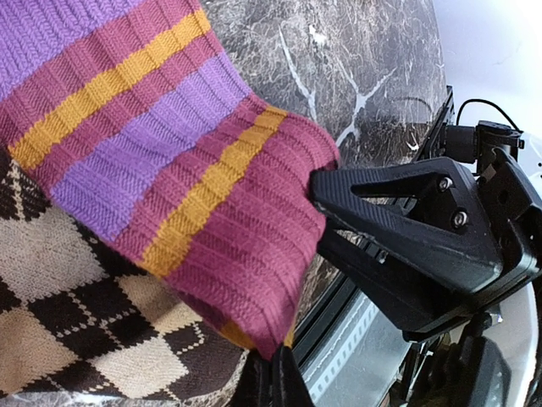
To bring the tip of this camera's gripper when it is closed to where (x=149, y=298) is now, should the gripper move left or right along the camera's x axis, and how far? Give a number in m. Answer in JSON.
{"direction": "left", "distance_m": 0.047}

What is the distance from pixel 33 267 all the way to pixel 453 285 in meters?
0.147

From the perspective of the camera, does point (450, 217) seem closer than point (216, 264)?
No

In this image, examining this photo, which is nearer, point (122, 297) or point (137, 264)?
point (137, 264)

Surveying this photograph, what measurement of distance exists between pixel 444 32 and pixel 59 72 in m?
0.677

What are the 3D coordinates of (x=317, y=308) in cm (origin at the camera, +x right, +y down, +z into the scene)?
(4.1, 7.9, 21.1)

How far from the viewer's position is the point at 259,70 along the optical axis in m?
0.135

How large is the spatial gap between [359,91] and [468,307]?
173 millimetres

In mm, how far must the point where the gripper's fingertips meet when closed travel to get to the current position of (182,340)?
50

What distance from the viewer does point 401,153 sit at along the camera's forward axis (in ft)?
0.969

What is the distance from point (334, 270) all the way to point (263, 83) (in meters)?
0.149

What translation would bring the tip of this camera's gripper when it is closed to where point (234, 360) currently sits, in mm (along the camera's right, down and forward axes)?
(-18, 31, 49)

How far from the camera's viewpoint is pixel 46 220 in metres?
0.074

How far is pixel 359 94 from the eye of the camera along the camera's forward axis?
209mm

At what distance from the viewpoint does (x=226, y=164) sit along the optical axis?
0.307ft

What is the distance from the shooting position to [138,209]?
77mm

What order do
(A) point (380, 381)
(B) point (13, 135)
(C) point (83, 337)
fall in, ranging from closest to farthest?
(B) point (13, 135) < (C) point (83, 337) < (A) point (380, 381)

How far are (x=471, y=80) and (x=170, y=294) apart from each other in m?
0.710

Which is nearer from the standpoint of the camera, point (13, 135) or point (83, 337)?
point (13, 135)

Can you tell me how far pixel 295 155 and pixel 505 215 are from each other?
0.097 m

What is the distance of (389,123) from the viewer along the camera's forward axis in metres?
0.258

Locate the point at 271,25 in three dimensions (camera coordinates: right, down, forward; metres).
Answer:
(0.004, -0.095, 0.134)

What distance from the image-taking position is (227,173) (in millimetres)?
92

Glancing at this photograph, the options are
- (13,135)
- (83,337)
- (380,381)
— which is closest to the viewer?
(13,135)

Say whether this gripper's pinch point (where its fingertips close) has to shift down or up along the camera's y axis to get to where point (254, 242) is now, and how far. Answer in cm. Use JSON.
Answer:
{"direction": "up", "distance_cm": 4.1}

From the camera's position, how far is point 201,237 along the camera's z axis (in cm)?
8.1

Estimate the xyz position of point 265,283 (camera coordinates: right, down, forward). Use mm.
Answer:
(0, 22, 78)
